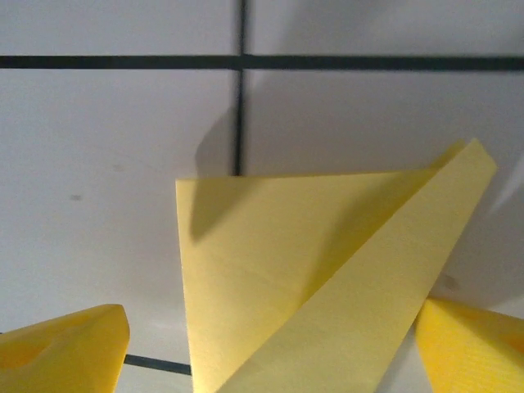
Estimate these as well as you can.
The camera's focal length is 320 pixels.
Input: Looking through the wrist camera, do I go up or down to face the paper plane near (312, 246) head-on?
Output: Up.
Input: Align with the paper plane: left or right?
Output: Right, as far as I can tell.
Input: How far must I push the gripper forward so the fingertips line up with the paper plane?
Output: The paper plane is 1.0 cm ahead.
